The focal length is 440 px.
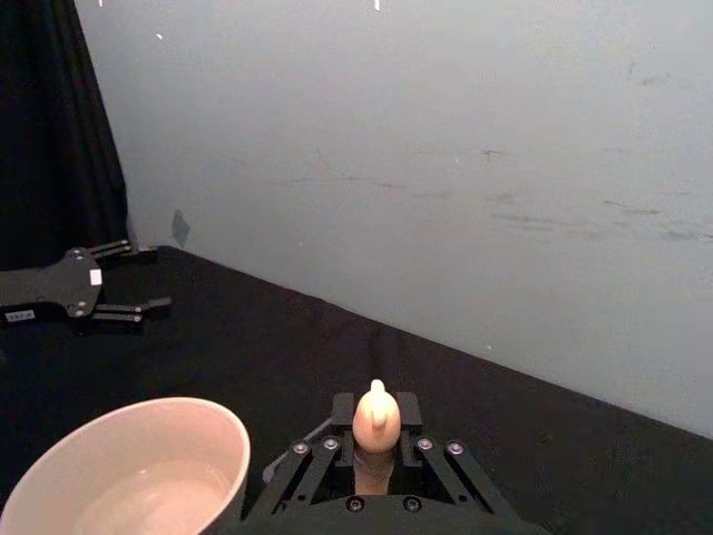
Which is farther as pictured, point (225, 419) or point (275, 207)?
point (275, 207)

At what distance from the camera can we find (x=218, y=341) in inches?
20.98

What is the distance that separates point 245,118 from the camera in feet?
2.032

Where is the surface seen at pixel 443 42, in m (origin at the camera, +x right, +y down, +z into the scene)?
(0.084, -0.210, 0.407)

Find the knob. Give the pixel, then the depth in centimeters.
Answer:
[374, 416], 13.7 centimeters

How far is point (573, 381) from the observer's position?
43.0cm

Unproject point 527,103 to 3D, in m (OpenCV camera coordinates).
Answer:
(0.150, -0.143, 0.378)

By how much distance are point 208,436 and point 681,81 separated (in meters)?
0.417

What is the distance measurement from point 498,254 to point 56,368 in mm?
510

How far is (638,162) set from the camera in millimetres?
340

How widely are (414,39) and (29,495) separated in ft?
1.521

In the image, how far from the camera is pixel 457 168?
1.441 ft

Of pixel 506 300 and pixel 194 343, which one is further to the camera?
pixel 194 343

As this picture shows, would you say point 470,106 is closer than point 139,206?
Yes

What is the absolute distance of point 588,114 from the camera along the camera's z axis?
1.152 feet

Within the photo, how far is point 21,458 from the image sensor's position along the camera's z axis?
0.385 meters

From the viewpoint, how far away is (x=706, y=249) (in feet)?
1.082

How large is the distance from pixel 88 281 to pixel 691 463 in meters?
0.505
